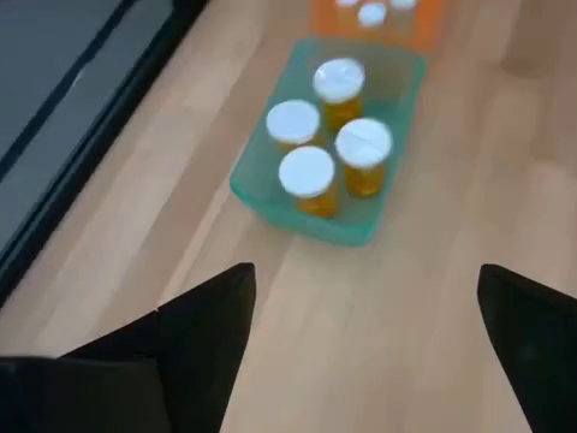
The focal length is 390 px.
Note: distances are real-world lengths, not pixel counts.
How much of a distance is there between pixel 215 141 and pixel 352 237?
18.9 cm

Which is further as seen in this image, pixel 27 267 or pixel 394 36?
pixel 27 267

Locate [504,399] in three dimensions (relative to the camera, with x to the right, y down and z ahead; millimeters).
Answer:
(165, 141, 279)

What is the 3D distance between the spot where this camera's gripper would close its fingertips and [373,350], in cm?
23.0

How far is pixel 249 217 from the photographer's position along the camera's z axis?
387 millimetres

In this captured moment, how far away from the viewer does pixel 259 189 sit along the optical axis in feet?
1.257

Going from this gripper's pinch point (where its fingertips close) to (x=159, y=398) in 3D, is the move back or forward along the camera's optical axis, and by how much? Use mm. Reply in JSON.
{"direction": "back", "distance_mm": 42}

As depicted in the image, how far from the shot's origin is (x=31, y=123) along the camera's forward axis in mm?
1683

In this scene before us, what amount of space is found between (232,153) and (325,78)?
0.427ft

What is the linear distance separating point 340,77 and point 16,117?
1.891 meters

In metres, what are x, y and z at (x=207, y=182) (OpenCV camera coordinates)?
(-0.083, -0.035, 0.414)

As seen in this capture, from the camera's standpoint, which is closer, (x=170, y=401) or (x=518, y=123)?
(x=170, y=401)

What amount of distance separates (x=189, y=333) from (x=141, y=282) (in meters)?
0.332

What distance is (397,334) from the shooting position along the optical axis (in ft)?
1.033

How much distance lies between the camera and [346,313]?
0.330 meters

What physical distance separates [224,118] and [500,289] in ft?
1.312

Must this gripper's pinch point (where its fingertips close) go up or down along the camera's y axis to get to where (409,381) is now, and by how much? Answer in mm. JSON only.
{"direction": "down", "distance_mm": 111}

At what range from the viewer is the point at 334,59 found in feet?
1.201

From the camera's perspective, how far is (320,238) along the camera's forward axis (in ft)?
1.188

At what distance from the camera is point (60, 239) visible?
1.371ft

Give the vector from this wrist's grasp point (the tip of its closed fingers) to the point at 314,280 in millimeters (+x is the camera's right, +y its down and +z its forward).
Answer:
(2, 37, 240)

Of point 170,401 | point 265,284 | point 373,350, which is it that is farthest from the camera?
point 265,284

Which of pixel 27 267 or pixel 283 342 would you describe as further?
pixel 27 267

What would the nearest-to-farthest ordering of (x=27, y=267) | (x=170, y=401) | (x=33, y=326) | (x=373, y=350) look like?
(x=170, y=401)
(x=373, y=350)
(x=33, y=326)
(x=27, y=267)

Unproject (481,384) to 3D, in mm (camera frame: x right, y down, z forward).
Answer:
(150, 131, 287)

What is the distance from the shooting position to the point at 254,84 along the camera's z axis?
458 millimetres

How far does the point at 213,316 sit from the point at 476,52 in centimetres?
45.2
